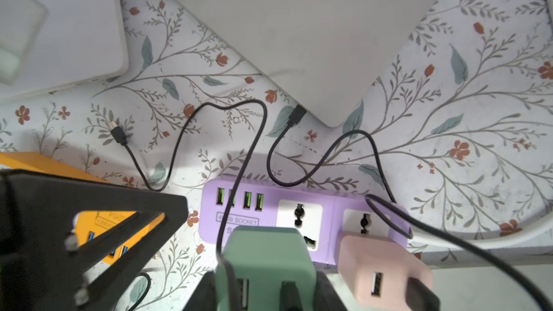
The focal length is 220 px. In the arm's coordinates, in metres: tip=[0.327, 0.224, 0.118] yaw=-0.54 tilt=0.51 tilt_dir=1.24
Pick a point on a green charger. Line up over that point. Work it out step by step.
Green charger: at (266, 261)
Going straight down, the gripper lands at: (265, 286)
Gap right in the image ≈ 0.001 m
Gap up in the image ≈ 0.014 m
Image right, in the arm's axes = (cos(yaw), sin(yaw)) = (cos(-0.54), sin(-0.54)) = (0.858, -0.514)
Image up, in the arm's axes = (-sin(yaw), cos(yaw)) = (0.514, 0.858)
Move = gap right × image right + gap up × image up = 0.001 × (0.858, -0.514) + 0.014 × (0.514, 0.858) = (0.008, 0.011) m
Goal = tip + move = (0.327, 0.224) + (0.008, 0.011) = (0.335, 0.235) m
Distance to move = √(0.008² + 0.011²) = 0.014 m
Lined up to begin with (within 0.02 m)? 0.014 < 0.02, so yes
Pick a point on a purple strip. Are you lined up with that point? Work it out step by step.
Purple strip: at (332, 204)
Going straight down, the gripper lands at: (265, 286)
Gap right in the image ≈ 0.042 m
Gap up in the image ≈ 0.024 m
Image right, in the arm's axes = (cos(yaw), sin(yaw)) = (cos(-0.54), sin(-0.54)) = (0.858, -0.514)
Image up, in the arm's axes = (-sin(yaw), cos(yaw)) = (0.514, 0.858)
Move = gap right × image right + gap up × image up = 0.042 × (0.858, -0.514) + 0.024 × (0.514, 0.858) = (0.048, -0.001) m
Goal = tip + move = (0.327, 0.224) + (0.048, -0.001) = (0.375, 0.223) m
Distance to move = √(0.048² + (-0.001)²) = 0.048 m
Lined up (within 0.02 m)? 0.048 ≥ 0.02, so no
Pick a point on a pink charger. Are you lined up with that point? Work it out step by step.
Pink charger: at (383, 267)
Going straight down, the gripper lands at: (265, 286)
Gap right in the image ≈ 0.062 m
Gap up in the image ≈ -0.002 m
Image right, in the arm's axes = (cos(yaw), sin(yaw)) = (cos(-0.54), sin(-0.54)) = (0.858, -0.514)
Image up, in the arm's axes = (-sin(yaw), cos(yaw)) = (0.514, 0.858)
Move = gap right × image right + gap up × image up = 0.062 × (0.858, -0.514) + (-0.002) × (0.514, 0.858) = (0.052, -0.034) m
Goal = tip + move = (0.327, 0.224) + (0.052, -0.034) = (0.379, 0.190) m
Distance to move = √(0.052² + (-0.034)²) = 0.062 m
Lined up (within 0.02 m)? 0.062 ≥ 0.02, so no
